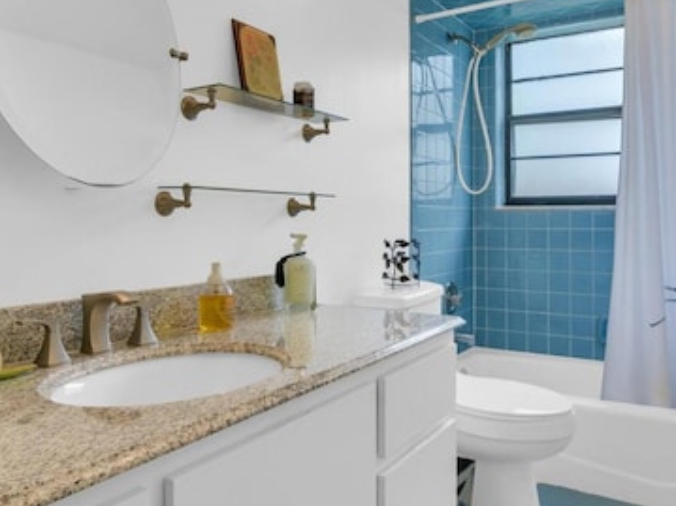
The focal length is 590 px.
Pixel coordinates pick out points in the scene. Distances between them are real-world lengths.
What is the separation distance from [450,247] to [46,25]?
7.58 feet

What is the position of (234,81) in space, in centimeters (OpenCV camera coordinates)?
(-30, -49, 163)

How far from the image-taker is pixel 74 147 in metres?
1.22

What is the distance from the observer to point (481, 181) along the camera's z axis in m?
3.31

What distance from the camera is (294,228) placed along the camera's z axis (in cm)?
192

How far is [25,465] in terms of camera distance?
2.19ft

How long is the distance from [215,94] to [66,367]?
2.55 ft

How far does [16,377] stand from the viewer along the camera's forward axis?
1.04 meters

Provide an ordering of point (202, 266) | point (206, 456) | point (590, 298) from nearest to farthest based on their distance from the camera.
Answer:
point (206, 456) < point (202, 266) < point (590, 298)

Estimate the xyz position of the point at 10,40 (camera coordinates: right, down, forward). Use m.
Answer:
(-0.63, -0.41, 1.09)

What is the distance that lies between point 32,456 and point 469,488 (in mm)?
1630

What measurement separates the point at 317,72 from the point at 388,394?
118cm

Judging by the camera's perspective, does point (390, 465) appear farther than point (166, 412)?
Yes

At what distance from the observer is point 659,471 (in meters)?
2.18

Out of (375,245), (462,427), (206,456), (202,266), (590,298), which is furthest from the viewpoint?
(590,298)

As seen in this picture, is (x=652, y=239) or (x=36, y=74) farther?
(x=652, y=239)

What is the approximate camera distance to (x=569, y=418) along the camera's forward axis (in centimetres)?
195

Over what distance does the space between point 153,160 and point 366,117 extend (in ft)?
3.65

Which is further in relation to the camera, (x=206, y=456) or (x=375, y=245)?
(x=375, y=245)

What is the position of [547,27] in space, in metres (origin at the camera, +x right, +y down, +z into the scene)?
(1.15, -1.25, 3.11)

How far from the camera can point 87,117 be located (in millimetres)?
1242

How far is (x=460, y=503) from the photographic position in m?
1.93

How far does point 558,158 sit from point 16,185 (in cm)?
281
